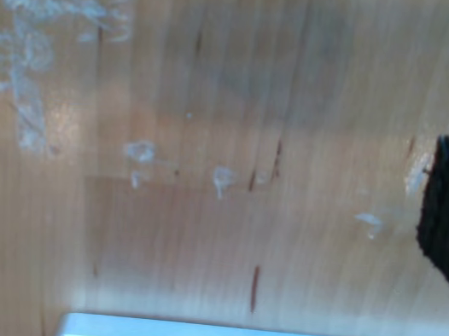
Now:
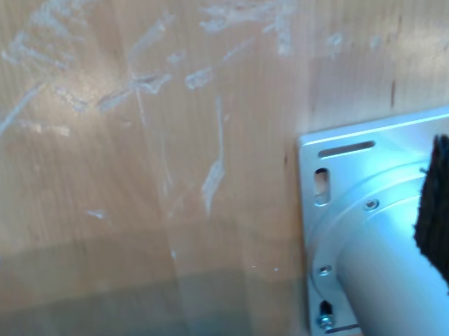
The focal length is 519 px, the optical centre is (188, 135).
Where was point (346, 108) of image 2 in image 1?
[162, 288]
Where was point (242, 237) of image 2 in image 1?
out of view
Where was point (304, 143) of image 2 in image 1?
[64, 332]
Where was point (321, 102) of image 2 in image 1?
[111, 263]
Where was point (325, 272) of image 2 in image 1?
out of view
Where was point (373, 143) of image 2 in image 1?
out of view
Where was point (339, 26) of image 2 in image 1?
[148, 127]
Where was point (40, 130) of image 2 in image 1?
out of view
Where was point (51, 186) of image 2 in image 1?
out of view
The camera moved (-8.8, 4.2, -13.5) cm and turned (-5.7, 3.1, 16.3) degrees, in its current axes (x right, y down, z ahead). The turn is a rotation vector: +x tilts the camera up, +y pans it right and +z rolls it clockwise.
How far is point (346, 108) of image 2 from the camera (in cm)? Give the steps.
In image 1: (162, 288)
Lens distortion: small
Corrected for the turn = (162, 288) rotated by (5.7, -3.1, -16.3) degrees = (171, 239)
Shift in x = 171 − 346 = -175 px
Pixels from centre = 171 − 188 = -17 px
Depth = (focal length × move right − pixels from centre × move ahead) ÷ shift = (519 × (-8.8) − (-17) × (-13.5)) ÷ (-175) = (-4567.2 − 229.5) ÷ (-175) = -4796.7 ÷ (-175) = 27.4 cm
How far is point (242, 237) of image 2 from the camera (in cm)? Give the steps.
In image 1: out of view, so can't triangulate
Depth ≈ 32.0 cm
